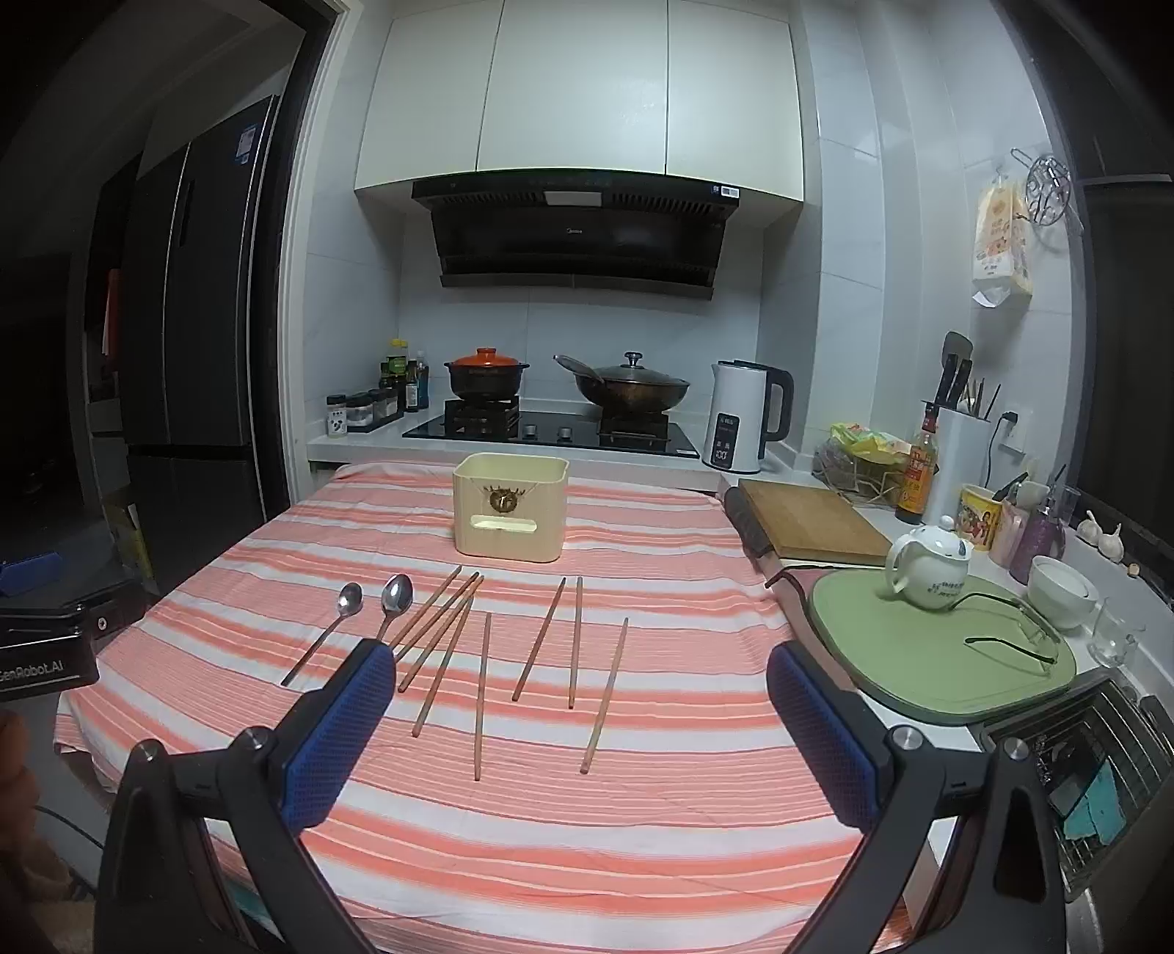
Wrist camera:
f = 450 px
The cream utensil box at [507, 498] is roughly 16cm across.
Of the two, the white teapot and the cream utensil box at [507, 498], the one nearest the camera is the white teapot.
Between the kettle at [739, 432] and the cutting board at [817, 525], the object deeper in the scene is the kettle.
